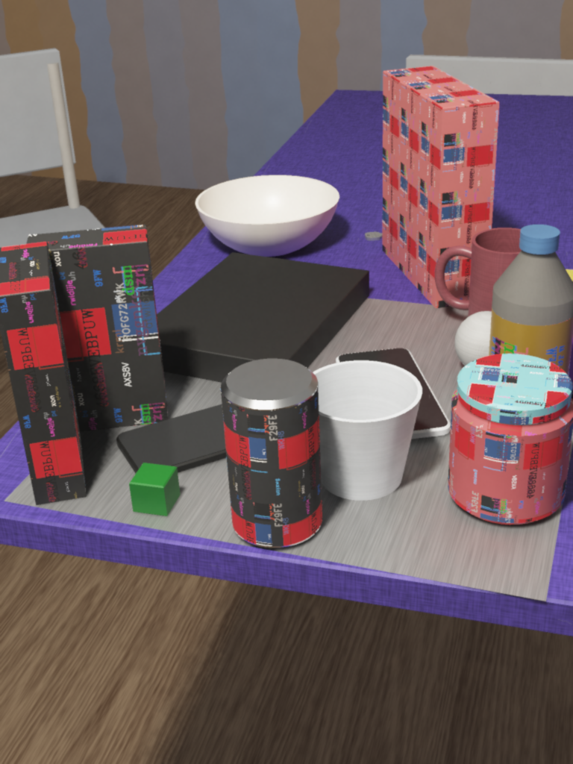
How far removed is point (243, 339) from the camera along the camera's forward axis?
36.74 inches

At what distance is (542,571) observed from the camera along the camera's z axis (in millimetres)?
682

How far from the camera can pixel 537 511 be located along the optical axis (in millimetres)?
717

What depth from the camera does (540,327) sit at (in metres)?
0.79

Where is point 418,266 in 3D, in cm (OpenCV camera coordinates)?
(14.1, -12.2, 107.0)

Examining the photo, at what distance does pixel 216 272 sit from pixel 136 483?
38.0 centimetres

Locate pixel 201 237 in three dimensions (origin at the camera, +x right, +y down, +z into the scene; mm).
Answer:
(-105, -178, 1245)

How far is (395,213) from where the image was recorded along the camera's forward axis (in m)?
1.11

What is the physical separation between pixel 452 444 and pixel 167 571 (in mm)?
1390

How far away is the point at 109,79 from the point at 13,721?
9.487ft

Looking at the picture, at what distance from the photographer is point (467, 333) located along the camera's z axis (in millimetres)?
894

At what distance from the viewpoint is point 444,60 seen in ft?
7.06

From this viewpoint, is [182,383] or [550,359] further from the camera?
[182,383]

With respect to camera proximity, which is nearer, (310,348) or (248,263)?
(310,348)

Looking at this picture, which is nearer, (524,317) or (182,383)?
(524,317)

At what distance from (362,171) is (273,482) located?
0.85 meters

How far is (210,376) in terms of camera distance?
928 millimetres
